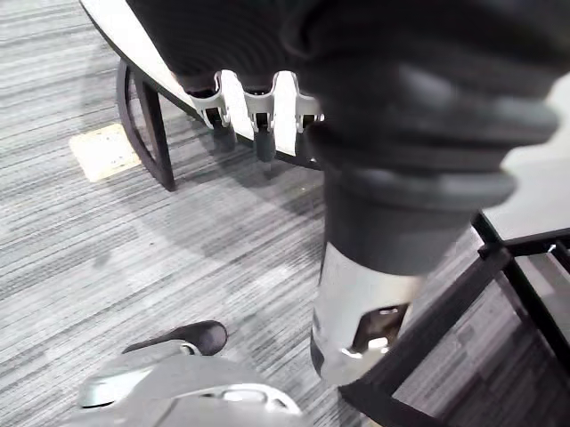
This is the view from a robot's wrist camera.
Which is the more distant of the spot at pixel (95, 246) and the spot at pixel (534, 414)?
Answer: The spot at pixel (534, 414)
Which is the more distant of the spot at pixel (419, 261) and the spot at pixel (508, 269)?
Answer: The spot at pixel (508, 269)
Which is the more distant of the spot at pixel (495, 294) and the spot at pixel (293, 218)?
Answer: The spot at pixel (495, 294)
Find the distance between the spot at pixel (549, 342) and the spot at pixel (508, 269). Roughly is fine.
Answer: 25 centimeters
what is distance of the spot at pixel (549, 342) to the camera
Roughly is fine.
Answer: 81 centimeters
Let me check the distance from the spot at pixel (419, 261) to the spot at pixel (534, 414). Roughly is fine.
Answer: 105 centimeters
